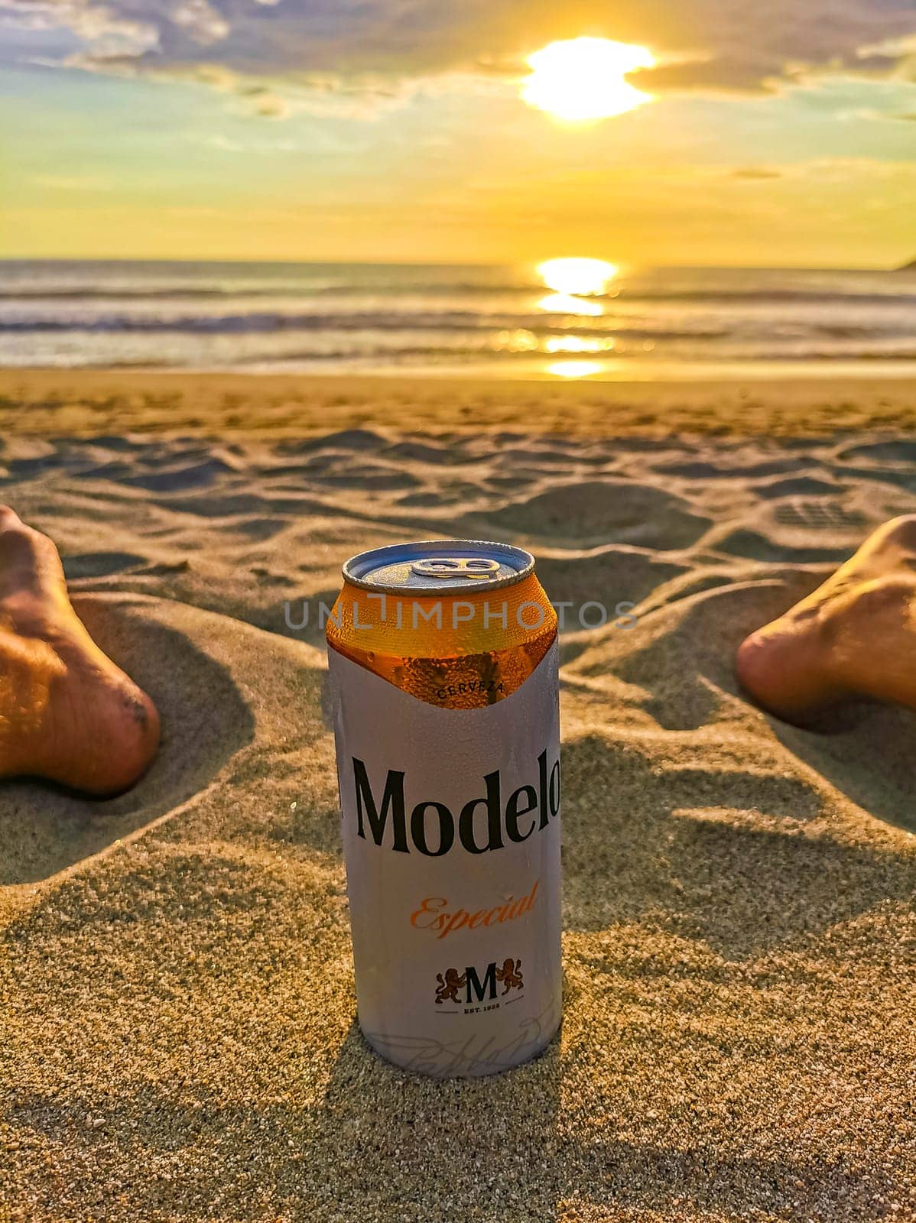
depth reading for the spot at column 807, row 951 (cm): 46
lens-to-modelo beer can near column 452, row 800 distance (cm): 39
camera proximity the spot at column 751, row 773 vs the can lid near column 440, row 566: can lid near column 440, row 566
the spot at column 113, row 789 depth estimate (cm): 55
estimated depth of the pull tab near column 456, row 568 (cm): 40
